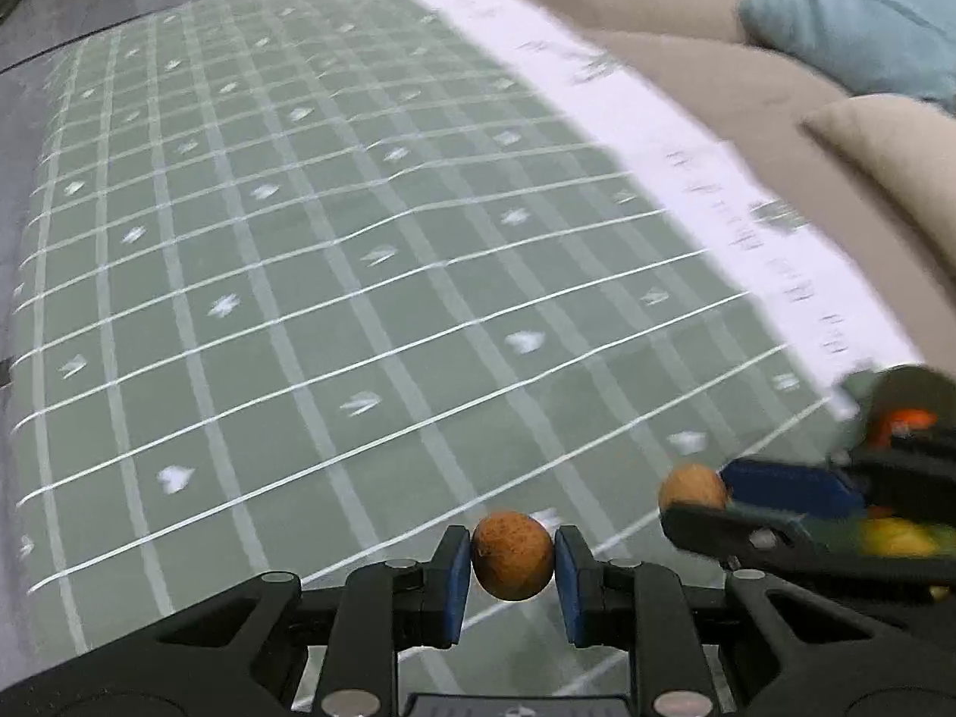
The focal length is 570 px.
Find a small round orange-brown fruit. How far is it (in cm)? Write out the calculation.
Position in the image: (513, 548)
Edge pixels: (512, 511), (512, 600)
Size in pixels = 600 - 511 = 89 px
Physical size: about 2.4 cm
Distance = focal length * physical size / size in pixels = 570 * 2.4 / 89 = 15.4 cm
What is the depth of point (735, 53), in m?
0.69
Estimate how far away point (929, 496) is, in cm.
13.8
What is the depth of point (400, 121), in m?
0.41
